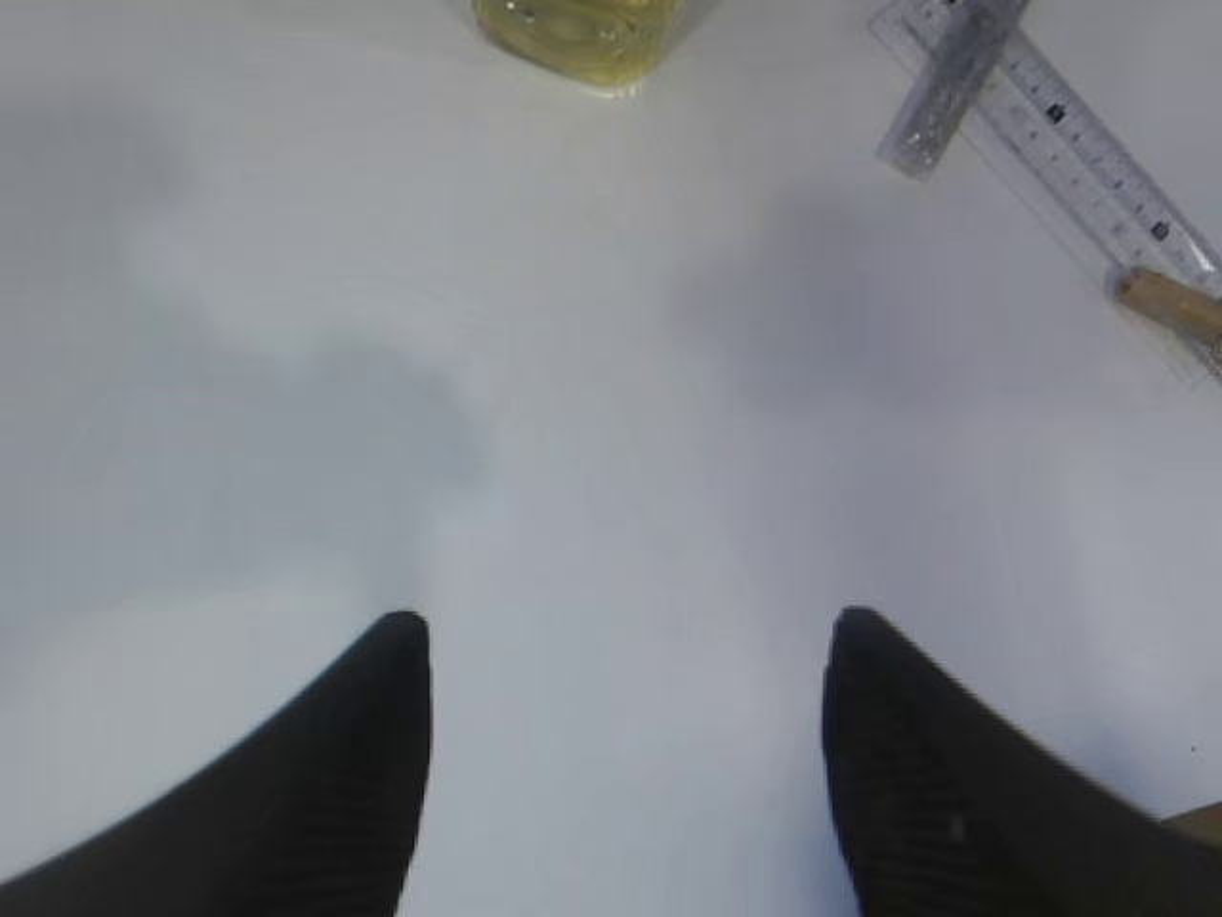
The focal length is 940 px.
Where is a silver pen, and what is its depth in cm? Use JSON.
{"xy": [951, 86], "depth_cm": 31.2}
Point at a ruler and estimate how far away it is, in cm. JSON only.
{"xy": [1079, 153], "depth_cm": 31.6}
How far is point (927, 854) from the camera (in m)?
0.087
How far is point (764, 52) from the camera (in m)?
0.308
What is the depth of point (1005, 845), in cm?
7.1
